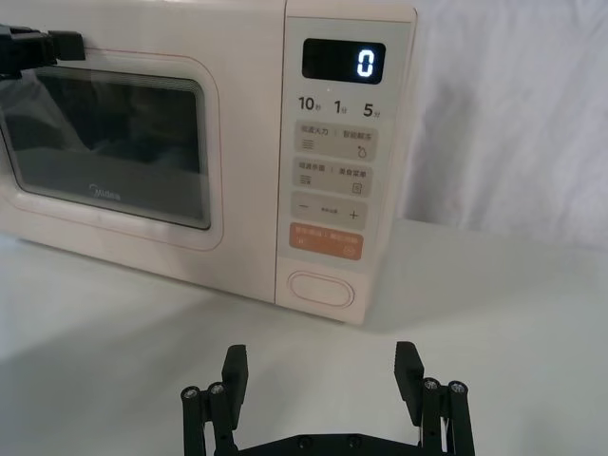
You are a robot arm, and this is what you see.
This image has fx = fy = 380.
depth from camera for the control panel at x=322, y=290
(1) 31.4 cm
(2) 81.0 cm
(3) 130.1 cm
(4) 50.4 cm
1
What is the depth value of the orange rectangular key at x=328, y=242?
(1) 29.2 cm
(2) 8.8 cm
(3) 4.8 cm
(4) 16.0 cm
1
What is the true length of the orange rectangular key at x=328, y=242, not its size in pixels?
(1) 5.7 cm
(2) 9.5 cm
1
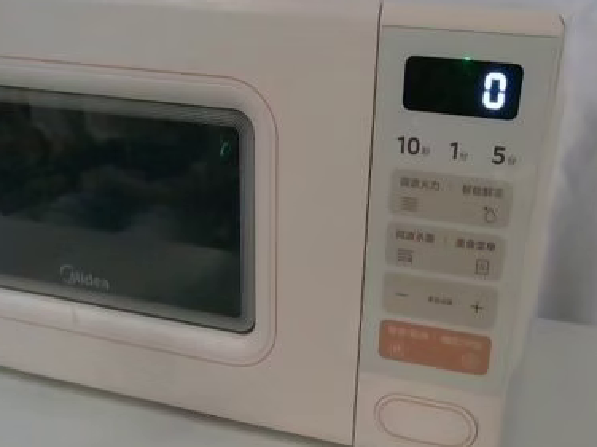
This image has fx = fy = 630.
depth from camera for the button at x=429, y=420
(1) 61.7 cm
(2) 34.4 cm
2
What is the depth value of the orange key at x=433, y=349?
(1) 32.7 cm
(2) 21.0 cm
1
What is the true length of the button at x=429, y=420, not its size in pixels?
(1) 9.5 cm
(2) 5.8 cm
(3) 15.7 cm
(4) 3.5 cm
2
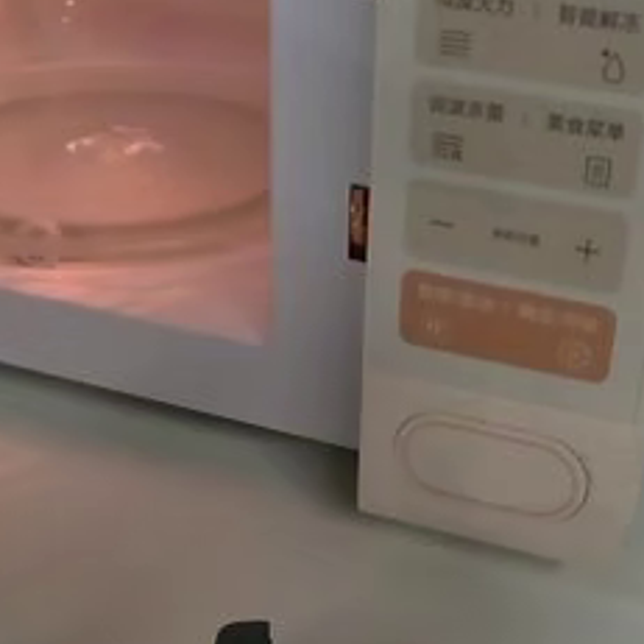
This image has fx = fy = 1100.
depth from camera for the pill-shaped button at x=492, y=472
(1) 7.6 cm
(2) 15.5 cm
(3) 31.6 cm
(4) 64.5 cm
3
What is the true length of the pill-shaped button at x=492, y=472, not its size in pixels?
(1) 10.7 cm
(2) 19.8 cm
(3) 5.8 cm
3
